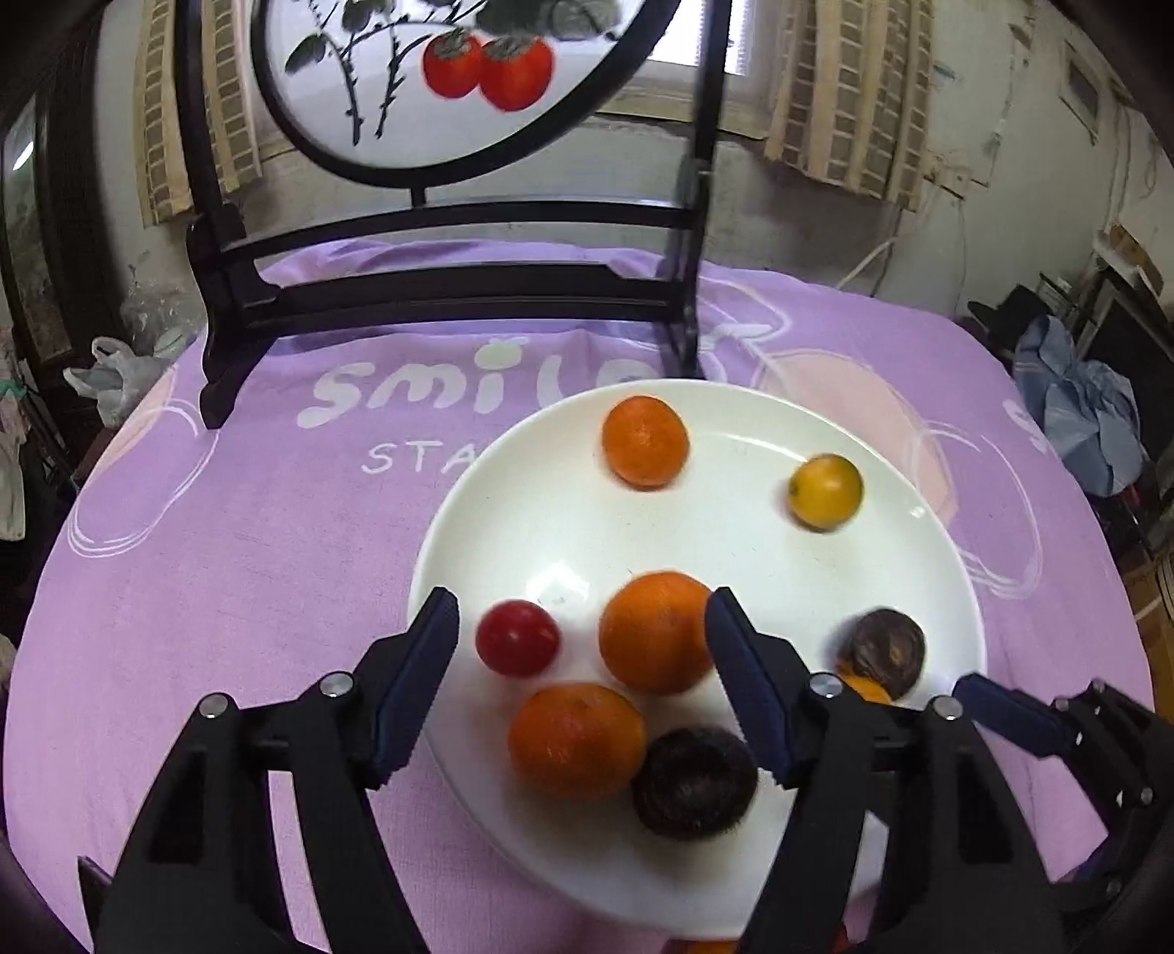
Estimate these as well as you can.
(1) Where in the image can you see an orange?
Solution: (655,633)
